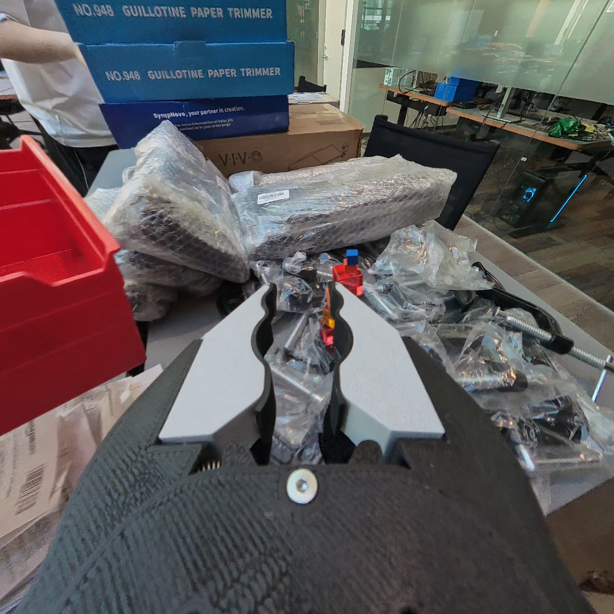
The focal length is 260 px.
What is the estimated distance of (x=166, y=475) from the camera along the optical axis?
56 millimetres

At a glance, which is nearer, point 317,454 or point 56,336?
point 56,336

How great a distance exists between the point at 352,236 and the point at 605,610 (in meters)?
0.721

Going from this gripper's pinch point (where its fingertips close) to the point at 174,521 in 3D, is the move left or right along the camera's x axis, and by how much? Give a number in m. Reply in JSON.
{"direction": "left", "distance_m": 0.022}

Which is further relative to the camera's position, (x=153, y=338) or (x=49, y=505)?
(x=153, y=338)

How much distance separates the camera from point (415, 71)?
108.52 inches

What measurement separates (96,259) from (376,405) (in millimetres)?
231

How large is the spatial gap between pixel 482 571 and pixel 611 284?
8.946 feet

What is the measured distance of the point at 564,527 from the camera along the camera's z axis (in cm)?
90.0

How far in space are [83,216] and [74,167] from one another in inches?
70.06

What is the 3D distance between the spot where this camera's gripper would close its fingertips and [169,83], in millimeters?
559

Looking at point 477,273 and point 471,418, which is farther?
point 477,273

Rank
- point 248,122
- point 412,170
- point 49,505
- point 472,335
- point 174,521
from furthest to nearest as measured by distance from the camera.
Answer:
point 248,122
point 412,170
point 472,335
point 49,505
point 174,521

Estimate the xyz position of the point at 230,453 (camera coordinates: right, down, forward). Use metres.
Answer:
(-0.017, 0.033, 0.059)

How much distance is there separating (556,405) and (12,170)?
0.541 meters

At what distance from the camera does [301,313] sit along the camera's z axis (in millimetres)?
356

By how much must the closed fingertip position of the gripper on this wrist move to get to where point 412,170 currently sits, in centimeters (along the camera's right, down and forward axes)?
(16.9, -20.3, 25.5)

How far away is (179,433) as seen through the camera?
2.50 inches

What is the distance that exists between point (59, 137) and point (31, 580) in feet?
5.848

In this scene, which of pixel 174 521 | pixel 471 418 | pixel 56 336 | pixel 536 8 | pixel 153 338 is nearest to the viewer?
pixel 174 521

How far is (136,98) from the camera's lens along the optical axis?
47.1cm

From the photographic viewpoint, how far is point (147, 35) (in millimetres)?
424

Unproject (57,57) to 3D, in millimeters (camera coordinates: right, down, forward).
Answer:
(-913, -912, 942)

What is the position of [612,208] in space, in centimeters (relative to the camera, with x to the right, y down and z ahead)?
(301.5, -96.8, 254.4)

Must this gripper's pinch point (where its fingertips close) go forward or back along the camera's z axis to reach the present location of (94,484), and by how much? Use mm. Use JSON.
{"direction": "back", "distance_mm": 99}

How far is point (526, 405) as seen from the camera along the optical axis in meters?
0.244

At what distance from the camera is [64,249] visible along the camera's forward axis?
269 mm
